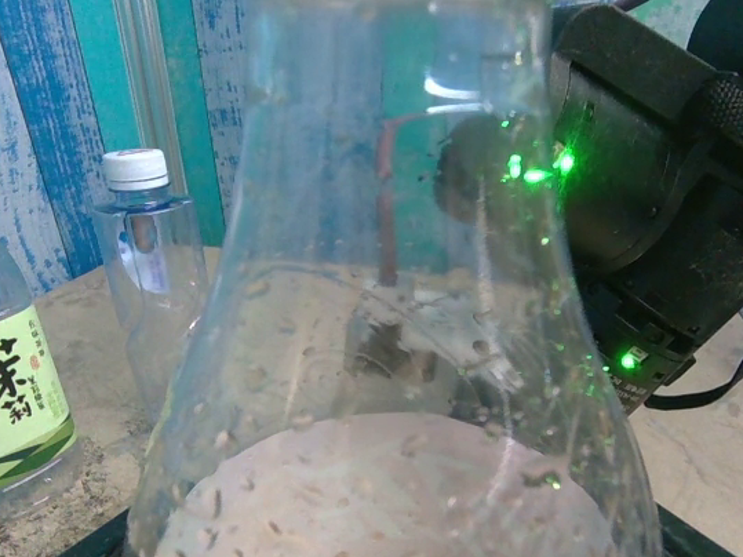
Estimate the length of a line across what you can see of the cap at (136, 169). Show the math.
Physical size ≈ 2.2 cm
Endpoints: (136, 149), (136, 189)
Size in pixels = 189 - 149 = 40 px
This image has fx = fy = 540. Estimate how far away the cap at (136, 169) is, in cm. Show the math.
Distance = focal length × physical size / size in pixels = 540 × 2.2 / 40 = 29.7 cm
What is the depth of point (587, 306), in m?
0.201
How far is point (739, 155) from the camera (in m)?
0.163
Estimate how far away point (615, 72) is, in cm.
14.8
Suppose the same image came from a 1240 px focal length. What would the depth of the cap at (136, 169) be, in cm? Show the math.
Distance = focal length × physical size / size in pixels = 1240 × 2.2 / 40 = 68.2 cm
